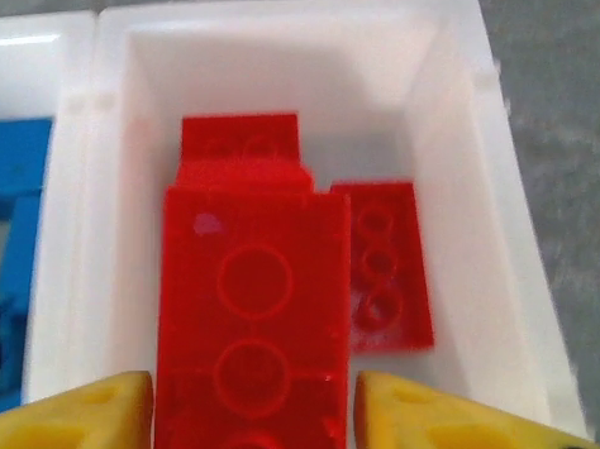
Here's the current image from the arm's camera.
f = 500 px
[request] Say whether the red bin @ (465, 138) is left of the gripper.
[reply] no
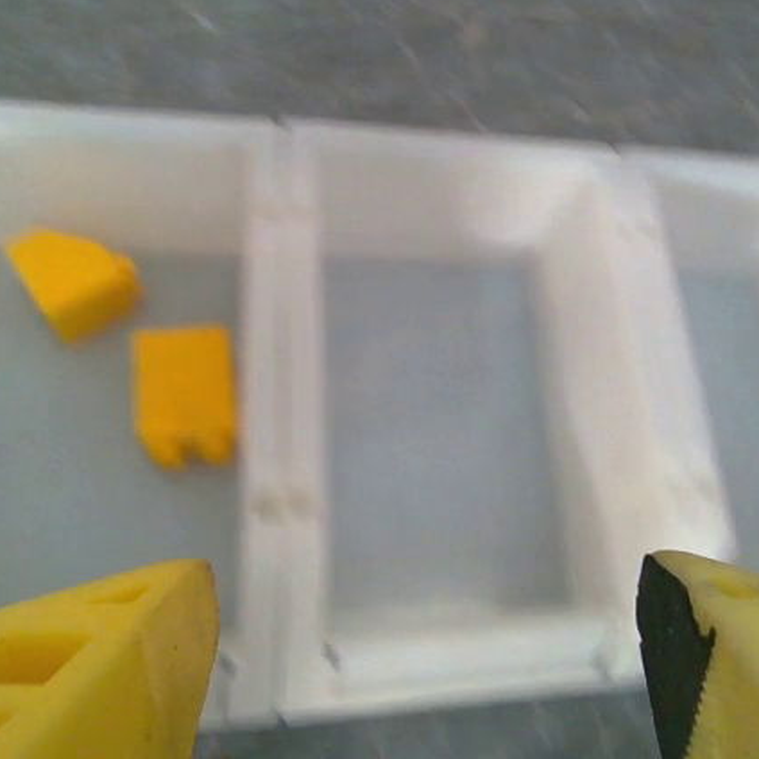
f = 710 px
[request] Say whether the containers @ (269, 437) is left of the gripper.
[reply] yes
